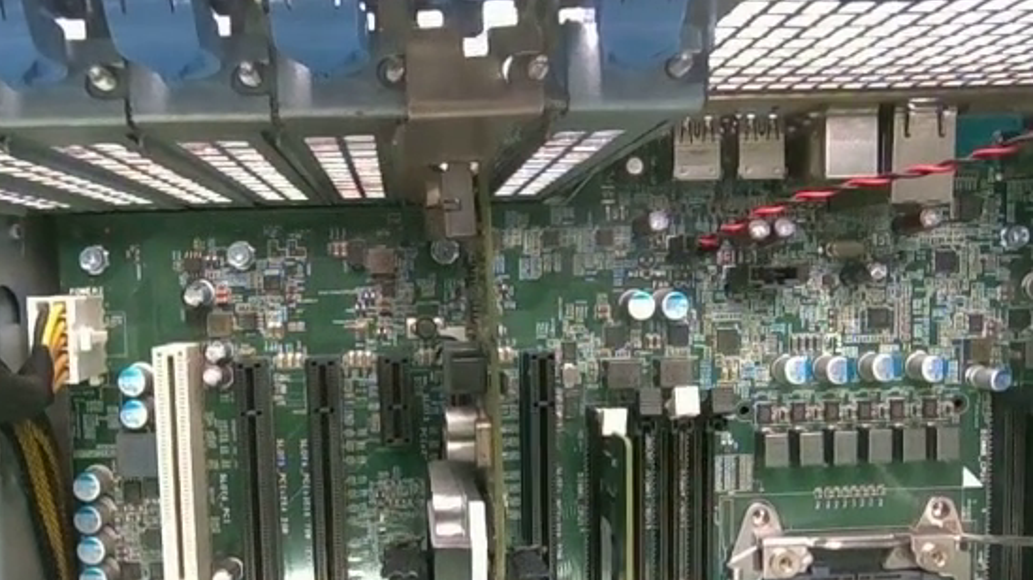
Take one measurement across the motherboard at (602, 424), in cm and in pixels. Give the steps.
Actual span: about 27.3 cm
Endpoints: (72, 394), (988, 447)
Span in the image = sqrt((988 - 72)^2 + (447 - 394)^2) = 918 px
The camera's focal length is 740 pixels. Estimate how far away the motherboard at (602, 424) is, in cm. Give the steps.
Distance = focal length * actual span / span in the image = 740 * 27.3 / 918 = 22.0 cm
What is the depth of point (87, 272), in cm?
21.0
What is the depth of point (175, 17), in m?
0.089
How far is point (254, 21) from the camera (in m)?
0.100
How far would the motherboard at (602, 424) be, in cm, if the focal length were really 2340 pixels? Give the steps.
Distance = focal length * actual span / span in the image = 2340 * 27.3 / 918 = 69.6 cm
